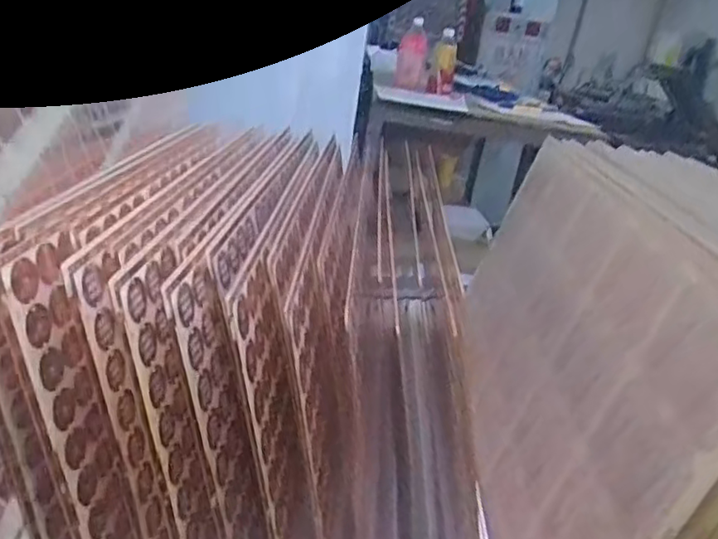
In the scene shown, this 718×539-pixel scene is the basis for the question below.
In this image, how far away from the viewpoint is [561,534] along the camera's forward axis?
0.471 m

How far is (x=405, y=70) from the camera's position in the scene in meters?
1.837

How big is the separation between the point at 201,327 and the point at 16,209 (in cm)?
13.9

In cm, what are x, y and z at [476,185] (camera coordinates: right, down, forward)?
(48.6, -34.9, 262.3)

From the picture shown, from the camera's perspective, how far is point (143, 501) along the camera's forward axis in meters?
0.432

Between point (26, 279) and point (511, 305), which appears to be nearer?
point (26, 279)

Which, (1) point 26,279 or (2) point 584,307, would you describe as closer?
(1) point 26,279

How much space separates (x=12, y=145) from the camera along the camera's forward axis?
15.62 inches

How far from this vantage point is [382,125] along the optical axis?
1.469 m

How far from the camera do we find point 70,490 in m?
0.402

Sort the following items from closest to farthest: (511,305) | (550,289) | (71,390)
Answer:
(71,390) < (550,289) < (511,305)

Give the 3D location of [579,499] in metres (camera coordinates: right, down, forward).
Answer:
(0.163, 0.170, 0.467)

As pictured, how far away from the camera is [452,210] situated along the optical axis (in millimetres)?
2775

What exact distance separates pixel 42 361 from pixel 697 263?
0.431 metres

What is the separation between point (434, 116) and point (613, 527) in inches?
45.36

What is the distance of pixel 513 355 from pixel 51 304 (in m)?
0.456

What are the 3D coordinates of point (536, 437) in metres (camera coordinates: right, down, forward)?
(0.161, 0.152, 0.574)

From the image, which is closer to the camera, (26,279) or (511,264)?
(26,279)

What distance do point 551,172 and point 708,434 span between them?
48.2cm

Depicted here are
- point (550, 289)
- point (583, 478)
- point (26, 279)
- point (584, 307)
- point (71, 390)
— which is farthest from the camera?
point (550, 289)

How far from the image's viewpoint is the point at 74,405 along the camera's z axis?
41.4cm

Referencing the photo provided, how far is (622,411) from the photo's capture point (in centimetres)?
45.7

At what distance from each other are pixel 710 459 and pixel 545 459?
200 mm
